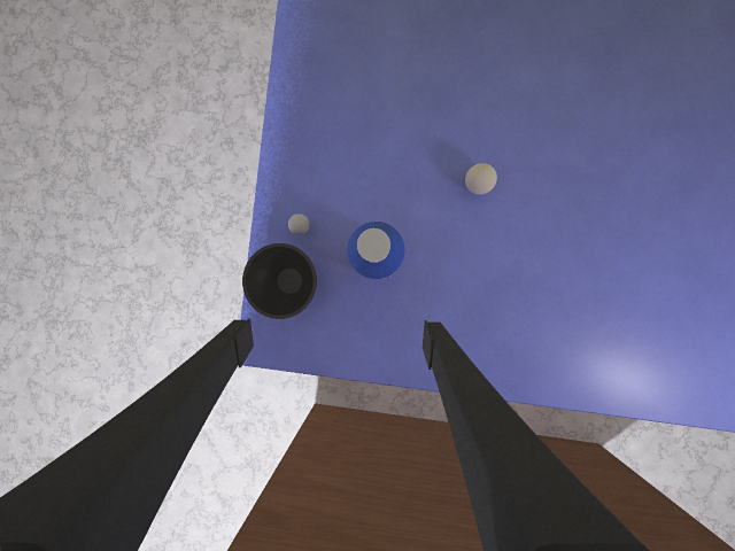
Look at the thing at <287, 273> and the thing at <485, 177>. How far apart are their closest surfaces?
0.228m
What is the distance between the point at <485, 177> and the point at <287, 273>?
0.293m
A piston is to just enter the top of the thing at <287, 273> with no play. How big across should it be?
0.088m
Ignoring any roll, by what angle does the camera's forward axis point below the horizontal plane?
86°
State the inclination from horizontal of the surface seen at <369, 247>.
0°
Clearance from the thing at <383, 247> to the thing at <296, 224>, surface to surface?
0.075m
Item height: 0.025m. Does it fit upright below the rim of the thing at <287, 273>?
Yep
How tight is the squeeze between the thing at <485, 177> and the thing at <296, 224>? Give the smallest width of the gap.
0.218m
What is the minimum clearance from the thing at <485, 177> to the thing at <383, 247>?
0.119m
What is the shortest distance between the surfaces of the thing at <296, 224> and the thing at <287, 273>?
0.026m
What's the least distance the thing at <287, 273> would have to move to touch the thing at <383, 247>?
0.052m
